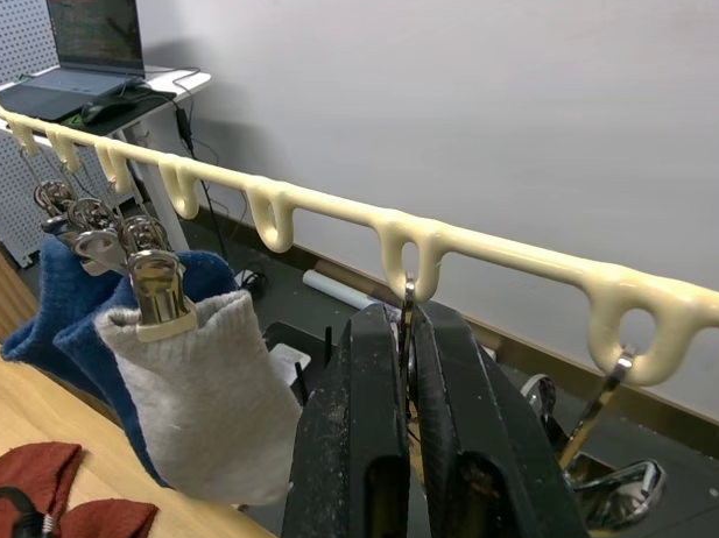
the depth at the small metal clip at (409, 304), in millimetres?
95
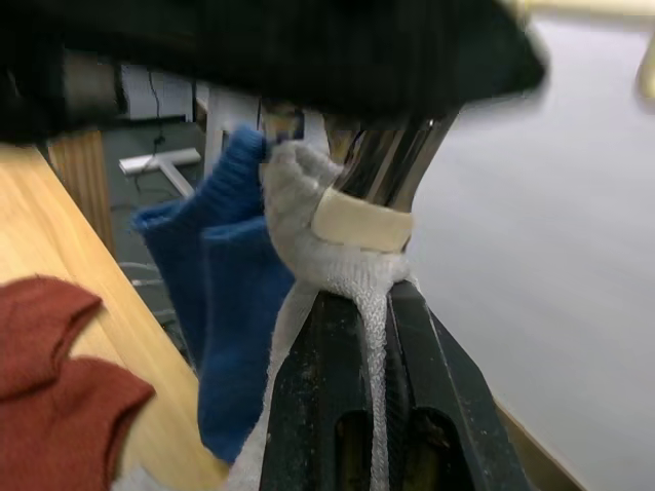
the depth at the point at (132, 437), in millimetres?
242
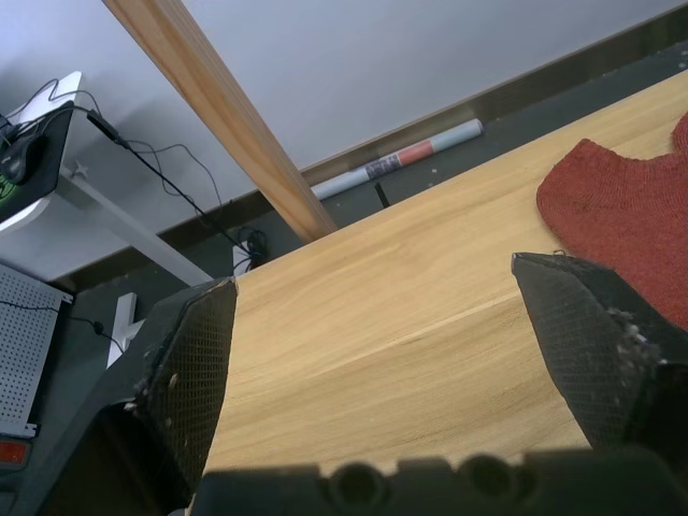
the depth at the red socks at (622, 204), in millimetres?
248
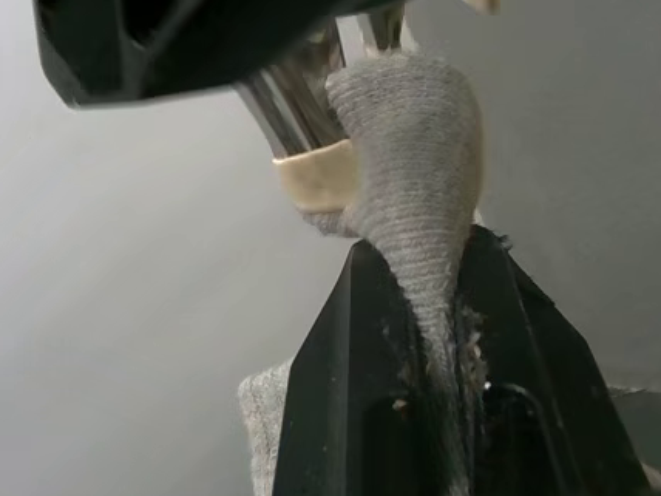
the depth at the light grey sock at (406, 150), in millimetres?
87
